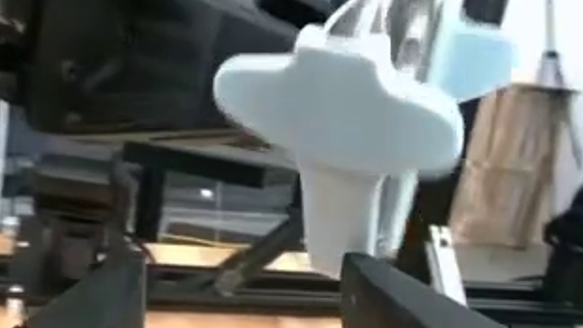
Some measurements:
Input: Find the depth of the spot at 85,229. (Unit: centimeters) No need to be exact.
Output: 56
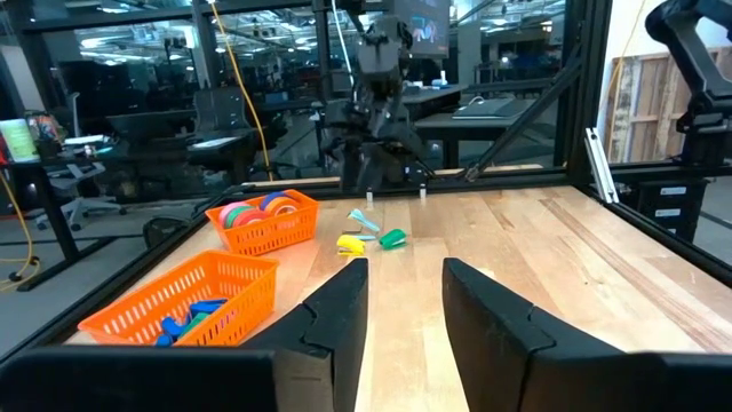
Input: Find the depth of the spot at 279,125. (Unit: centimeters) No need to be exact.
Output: 352
